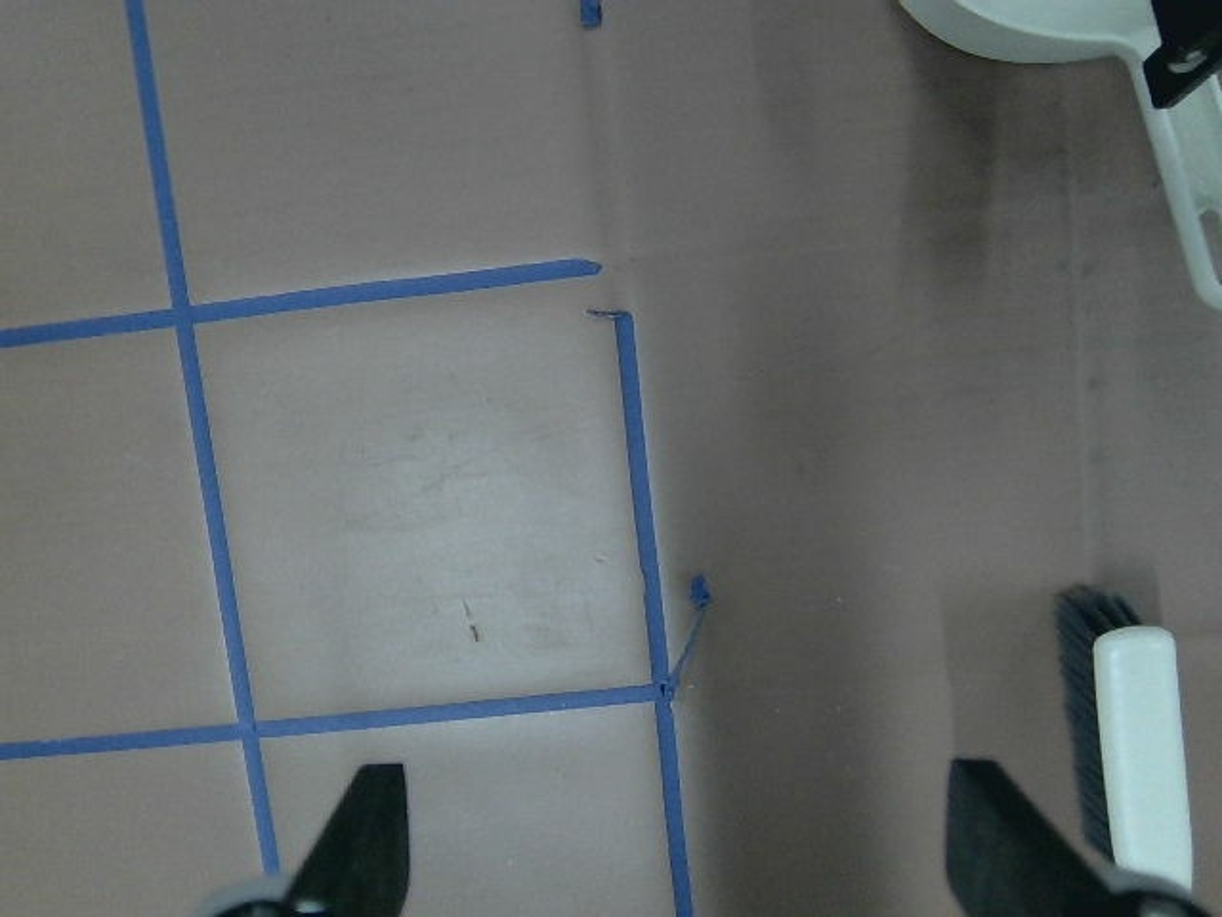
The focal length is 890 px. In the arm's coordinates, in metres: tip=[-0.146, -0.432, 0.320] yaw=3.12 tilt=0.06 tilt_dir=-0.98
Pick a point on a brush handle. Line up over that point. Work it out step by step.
Brush handle: at (1135, 658)
Where the gripper would land: (663, 525)
Gap right in the image ≈ 0.227 m
Gap up in the image ≈ -0.062 m
Image right, in the arm's axes = (cos(yaw), sin(yaw)) = (cos(3.12), sin(3.12)) = (-1.000, 0.022)
Image up, in the arm's axes = (-sin(yaw), cos(yaw)) = (-0.022, -1.000)
Move = gap right * image right + gap up * image up = 0.227 * (-1.000, 0.022) + (-0.062) * (-0.022, -1.000) = (-0.226, 0.067) m
New position = tip + move = (-0.146, -0.432) + (-0.226, 0.067) = (-0.372, -0.365) m
Length of the move = sqrt((-0.226)^2 + 0.067^2) = 0.236 m
Lined up before the move (within 0.02 m)? 0.236 >= 0.02, so no
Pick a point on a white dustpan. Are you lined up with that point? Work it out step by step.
White dustpan: at (1003, 29)
Where the gripper would land: (663, 525)
Gap right in the image ≈ 0.179 m
Gap up in the image ≈ 0.254 m
Image right, in the arm's axes = (cos(yaw), sin(yaw)) = (cos(3.12), sin(3.12)) = (-1.000, 0.022)
Image up, in the arm's axes = (-sin(yaw), cos(yaw)) = (-0.022, -1.000)
Move = gap right * image right + gap up * image up = 0.179 * (-1.000, 0.022) + 0.254 * (-0.022, -1.000) = (-0.185, -0.250) m
New position = tip + move = (-0.146, -0.432) + (-0.185, -0.250) = (-0.331, -0.682) m
Length of the move = sqrt((-0.185)^2 + (-0.250)^2) = 0.311 m
Lined up (within 0.02 m)? 0.311 >= 0.02, so no
